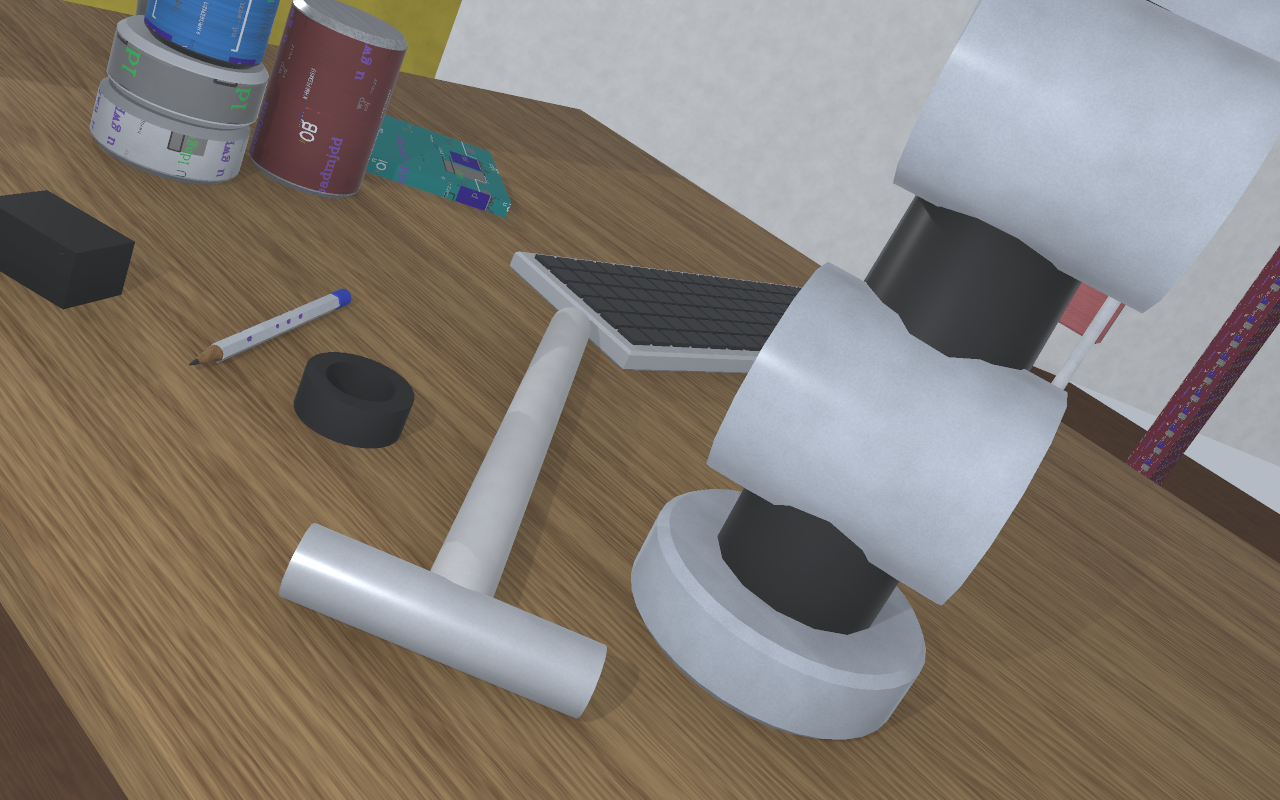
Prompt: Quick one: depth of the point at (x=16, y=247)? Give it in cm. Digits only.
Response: 47.3

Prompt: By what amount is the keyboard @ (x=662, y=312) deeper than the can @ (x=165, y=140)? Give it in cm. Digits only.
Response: 12.9

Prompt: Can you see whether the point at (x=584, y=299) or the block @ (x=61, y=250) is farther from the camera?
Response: point at (x=584, y=299)

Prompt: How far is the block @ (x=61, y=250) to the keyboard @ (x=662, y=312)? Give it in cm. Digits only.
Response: 38.8

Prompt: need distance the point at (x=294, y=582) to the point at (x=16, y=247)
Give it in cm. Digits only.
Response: 22.6

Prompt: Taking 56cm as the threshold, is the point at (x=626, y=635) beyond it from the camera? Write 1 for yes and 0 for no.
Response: 0

